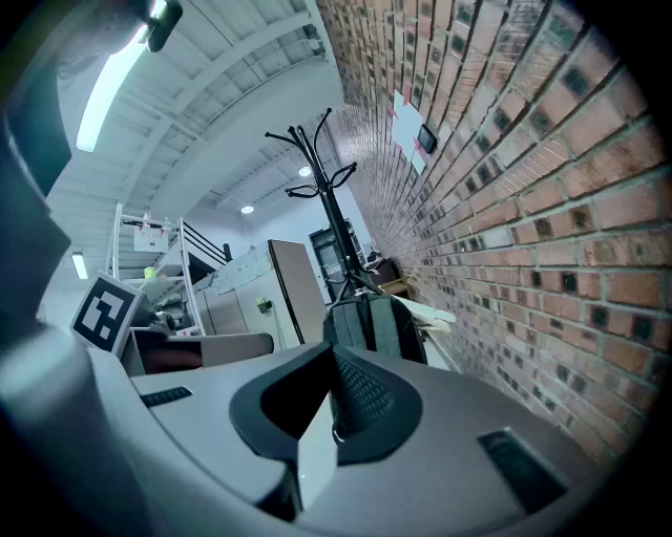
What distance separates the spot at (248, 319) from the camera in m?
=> 2.0
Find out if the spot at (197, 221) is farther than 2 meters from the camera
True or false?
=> true
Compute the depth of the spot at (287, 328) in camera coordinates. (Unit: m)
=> 1.8
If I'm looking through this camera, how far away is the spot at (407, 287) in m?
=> 1.7
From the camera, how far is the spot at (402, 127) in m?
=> 0.5
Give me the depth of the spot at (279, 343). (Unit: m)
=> 1.8
